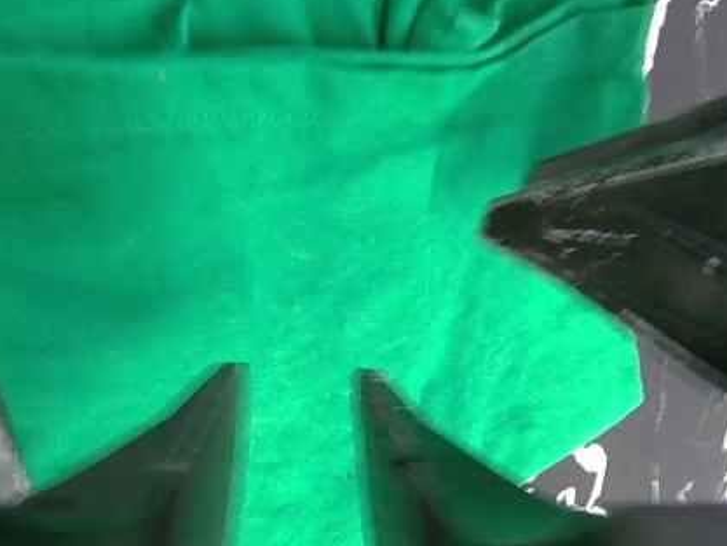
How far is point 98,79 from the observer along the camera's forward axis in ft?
0.46

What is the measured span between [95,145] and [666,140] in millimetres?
155

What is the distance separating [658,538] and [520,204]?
0.15 meters

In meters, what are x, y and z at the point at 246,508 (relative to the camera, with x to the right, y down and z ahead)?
(-0.034, 0.069, 0.194)

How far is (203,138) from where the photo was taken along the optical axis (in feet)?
0.51

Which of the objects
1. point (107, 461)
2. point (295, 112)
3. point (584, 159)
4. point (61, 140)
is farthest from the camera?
point (584, 159)

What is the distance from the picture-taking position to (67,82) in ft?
0.45

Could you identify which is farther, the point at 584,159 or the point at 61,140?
the point at 584,159

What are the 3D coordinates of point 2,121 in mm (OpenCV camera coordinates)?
(-73, -31, 132)

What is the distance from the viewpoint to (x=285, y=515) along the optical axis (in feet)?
0.66

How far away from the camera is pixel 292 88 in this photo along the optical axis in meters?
0.16

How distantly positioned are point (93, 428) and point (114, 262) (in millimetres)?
41

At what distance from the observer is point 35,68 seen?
134 millimetres

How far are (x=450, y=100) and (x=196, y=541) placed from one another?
0.14 meters

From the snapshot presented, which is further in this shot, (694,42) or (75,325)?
(694,42)

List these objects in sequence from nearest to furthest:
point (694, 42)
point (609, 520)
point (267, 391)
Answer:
point (609, 520), point (267, 391), point (694, 42)

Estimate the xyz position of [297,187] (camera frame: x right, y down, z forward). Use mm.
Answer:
(-17, -22, 176)

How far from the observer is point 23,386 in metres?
0.14

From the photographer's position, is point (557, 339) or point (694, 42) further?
point (694, 42)

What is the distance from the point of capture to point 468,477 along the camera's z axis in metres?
0.09

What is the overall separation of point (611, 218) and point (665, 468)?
0.816 ft

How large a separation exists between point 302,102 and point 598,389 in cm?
18.1

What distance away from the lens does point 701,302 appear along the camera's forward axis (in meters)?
0.16
